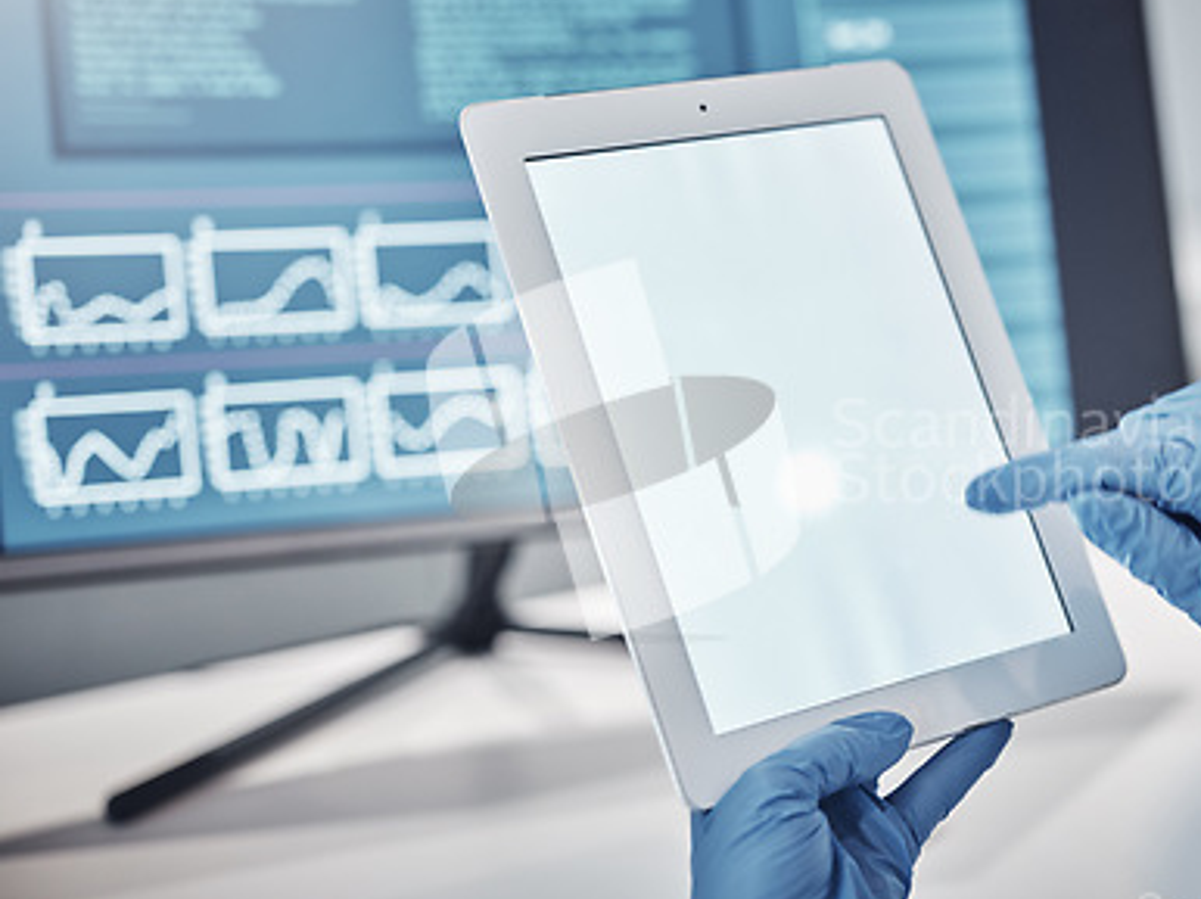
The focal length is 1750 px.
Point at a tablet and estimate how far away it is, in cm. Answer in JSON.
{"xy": [785, 412], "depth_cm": 58.4}
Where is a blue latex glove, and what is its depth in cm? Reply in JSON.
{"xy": [1186, 489], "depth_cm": 57.8}
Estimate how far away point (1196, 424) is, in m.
0.589
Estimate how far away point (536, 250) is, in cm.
56.3
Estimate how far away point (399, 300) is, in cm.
73.6
